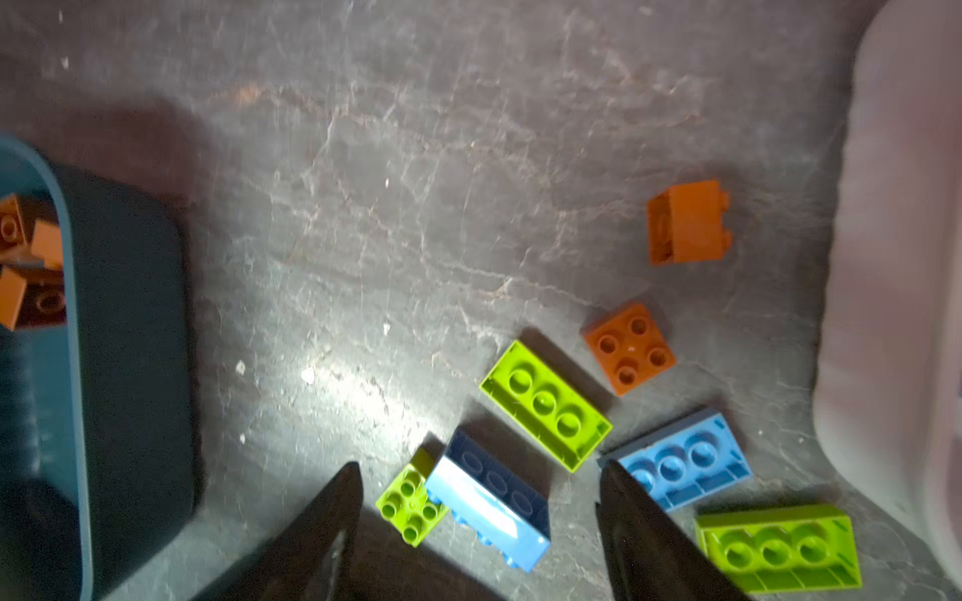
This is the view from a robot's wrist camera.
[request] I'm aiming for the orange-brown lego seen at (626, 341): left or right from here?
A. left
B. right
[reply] B
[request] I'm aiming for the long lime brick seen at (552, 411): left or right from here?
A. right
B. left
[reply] A
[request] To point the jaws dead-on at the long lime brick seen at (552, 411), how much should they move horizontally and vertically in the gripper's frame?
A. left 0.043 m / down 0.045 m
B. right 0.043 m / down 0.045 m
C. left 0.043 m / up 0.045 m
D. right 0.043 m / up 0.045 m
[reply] B
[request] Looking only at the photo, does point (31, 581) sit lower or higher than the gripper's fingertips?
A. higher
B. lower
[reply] B
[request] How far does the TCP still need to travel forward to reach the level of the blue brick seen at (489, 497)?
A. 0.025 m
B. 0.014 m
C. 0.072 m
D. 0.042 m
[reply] D
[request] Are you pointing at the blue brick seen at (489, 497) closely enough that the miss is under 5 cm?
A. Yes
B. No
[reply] B
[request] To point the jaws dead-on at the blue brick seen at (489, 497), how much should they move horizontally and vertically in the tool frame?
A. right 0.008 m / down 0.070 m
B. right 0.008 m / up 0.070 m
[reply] A
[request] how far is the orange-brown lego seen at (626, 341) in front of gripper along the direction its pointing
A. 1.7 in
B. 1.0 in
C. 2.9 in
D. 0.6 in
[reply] C
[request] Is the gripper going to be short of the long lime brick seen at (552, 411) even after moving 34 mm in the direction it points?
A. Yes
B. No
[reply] A
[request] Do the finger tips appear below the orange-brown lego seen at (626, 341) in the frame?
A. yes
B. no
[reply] A
